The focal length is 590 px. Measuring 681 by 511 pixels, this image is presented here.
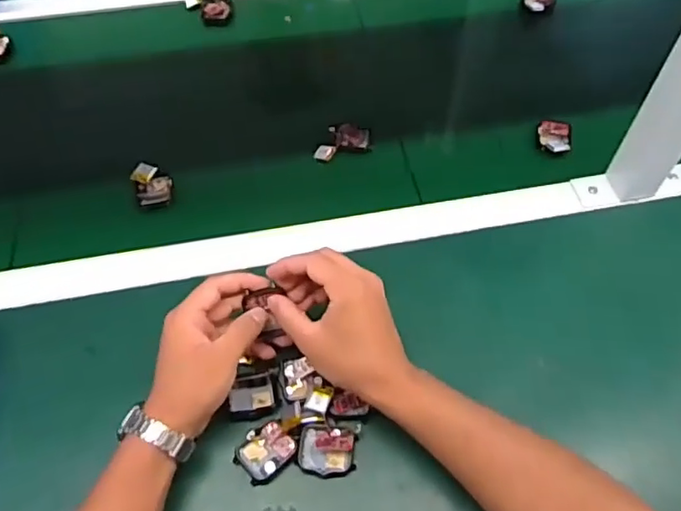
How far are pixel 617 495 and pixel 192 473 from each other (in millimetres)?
311

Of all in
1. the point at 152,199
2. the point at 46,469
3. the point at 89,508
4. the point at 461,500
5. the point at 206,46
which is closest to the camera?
the point at 89,508

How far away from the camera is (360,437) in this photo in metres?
0.48

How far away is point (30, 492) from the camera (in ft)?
1.65

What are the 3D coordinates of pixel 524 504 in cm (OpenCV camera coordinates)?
(12.3, 16.6, 39.1)

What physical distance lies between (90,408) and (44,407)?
3.8 cm

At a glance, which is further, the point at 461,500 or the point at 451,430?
the point at 461,500

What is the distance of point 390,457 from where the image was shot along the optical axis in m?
0.48

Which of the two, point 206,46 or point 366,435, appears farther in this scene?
point 206,46

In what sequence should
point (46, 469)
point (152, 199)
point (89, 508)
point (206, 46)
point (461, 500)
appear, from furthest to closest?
point (206, 46)
point (152, 199)
point (46, 469)
point (461, 500)
point (89, 508)

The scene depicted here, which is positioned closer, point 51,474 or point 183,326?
point 183,326

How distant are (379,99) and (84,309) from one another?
0.50m

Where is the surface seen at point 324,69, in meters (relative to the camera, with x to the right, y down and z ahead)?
(-0.022, -0.262, 0.838)

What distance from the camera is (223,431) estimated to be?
0.49 m

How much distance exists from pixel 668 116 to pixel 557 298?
0.624ft

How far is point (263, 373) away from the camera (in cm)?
50.6

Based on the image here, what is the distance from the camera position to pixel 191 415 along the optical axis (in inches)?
17.41

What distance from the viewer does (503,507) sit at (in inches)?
15.64

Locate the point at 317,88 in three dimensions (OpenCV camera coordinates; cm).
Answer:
(-3.2, -23.9, 84.9)

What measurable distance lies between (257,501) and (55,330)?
239mm

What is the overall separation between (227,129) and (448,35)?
338 millimetres

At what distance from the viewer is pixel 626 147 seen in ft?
1.85

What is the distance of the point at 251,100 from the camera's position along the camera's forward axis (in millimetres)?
851
